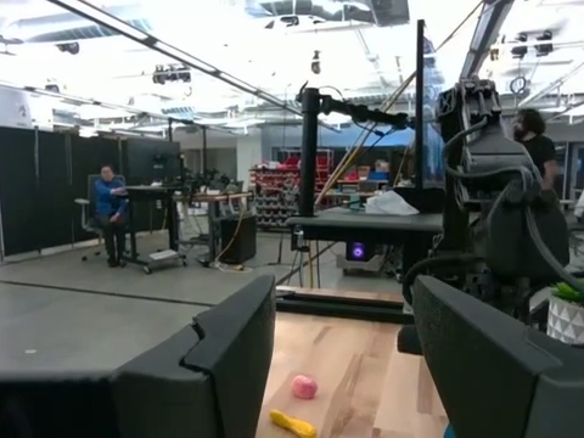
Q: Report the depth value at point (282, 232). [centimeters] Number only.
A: 504.6
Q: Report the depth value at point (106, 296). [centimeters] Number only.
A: 335.2
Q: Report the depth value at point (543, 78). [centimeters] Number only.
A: 463.3
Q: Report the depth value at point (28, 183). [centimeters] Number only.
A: 441.0
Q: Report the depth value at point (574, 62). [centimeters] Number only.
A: 444.9
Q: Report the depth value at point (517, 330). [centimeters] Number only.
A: 7.0
